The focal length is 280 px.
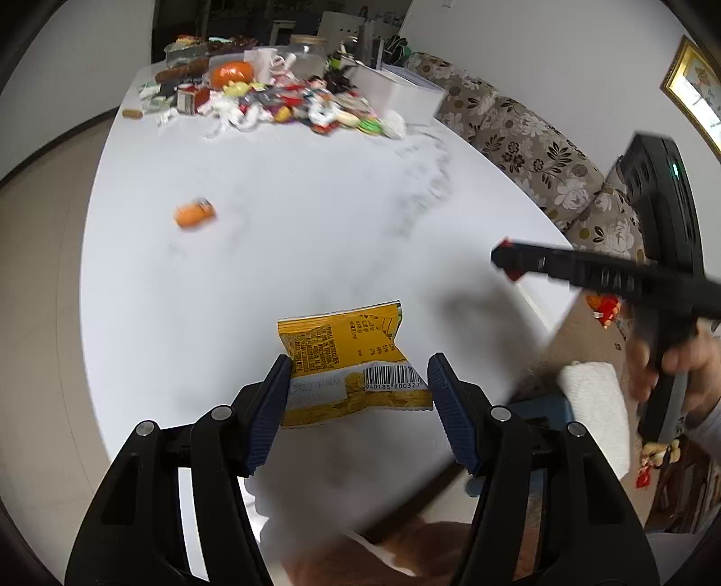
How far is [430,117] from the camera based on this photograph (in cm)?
55.5

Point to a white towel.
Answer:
(595, 405)

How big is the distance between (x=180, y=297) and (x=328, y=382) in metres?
0.18

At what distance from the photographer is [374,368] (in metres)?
0.12

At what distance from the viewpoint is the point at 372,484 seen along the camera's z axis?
174mm

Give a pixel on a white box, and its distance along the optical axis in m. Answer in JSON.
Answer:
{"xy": [396, 93], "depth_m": 0.450}

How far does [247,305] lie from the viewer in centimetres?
22.5

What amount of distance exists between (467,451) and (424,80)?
29.49 inches

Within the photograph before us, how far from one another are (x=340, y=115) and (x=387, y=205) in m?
0.23

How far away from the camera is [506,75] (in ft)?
3.68

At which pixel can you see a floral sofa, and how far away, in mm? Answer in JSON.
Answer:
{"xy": [531, 148], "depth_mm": 1161}

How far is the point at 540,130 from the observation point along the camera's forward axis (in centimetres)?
108.1

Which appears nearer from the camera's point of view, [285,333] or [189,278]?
[285,333]

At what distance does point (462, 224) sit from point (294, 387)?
13.66 inches

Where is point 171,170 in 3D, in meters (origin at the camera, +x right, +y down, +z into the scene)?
(-0.267, -0.171, 0.289)

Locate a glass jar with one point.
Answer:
[308, 56]

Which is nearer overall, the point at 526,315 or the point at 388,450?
the point at 388,450

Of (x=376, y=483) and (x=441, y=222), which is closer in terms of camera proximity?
(x=376, y=483)

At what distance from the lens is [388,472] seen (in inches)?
7.15

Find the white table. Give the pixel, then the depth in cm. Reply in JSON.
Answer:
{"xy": [315, 216], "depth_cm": 30.5}

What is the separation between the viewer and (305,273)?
26.0 centimetres

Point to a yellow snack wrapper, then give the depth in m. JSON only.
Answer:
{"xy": [347, 360], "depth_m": 0.118}

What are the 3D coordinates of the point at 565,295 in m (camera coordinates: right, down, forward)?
(0.338, 0.003, 0.373)
